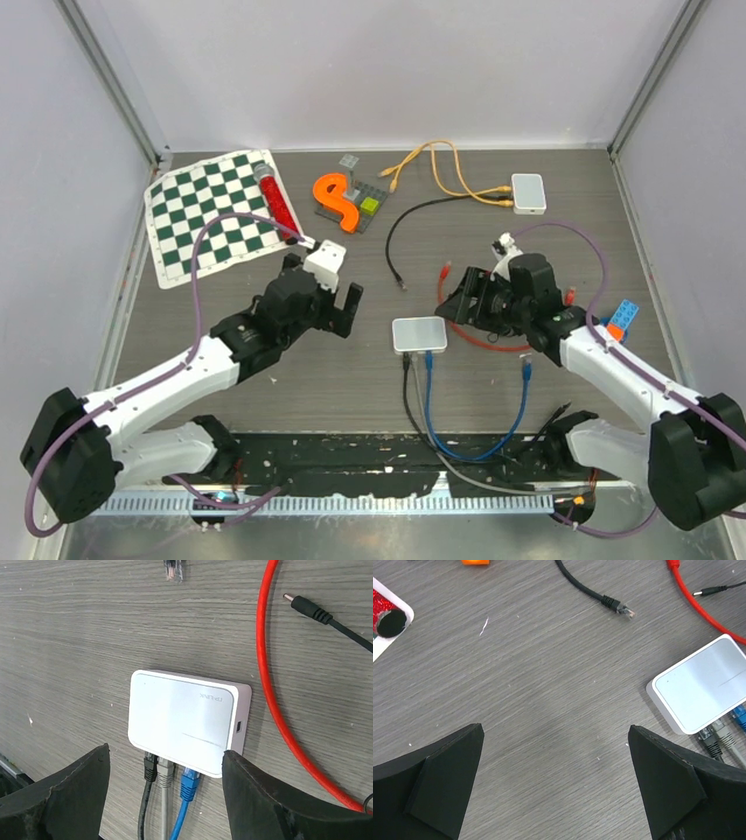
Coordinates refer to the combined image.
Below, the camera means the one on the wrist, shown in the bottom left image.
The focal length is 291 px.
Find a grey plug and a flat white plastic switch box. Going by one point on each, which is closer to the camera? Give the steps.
Grey plug: pixel (167, 771), depth ≈ 25.4 cm
Flat white plastic switch box: pixel (183, 721), depth ≈ 22.4 cm
Depths: 22.4 < 25.4
Closer: flat white plastic switch box
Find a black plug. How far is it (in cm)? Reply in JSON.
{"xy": [150, 766], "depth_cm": 26.7}
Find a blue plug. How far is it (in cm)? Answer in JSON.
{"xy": [189, 782], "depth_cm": 23.9}
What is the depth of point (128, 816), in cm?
32.2
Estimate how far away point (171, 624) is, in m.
0.246
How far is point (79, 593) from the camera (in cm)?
32.0
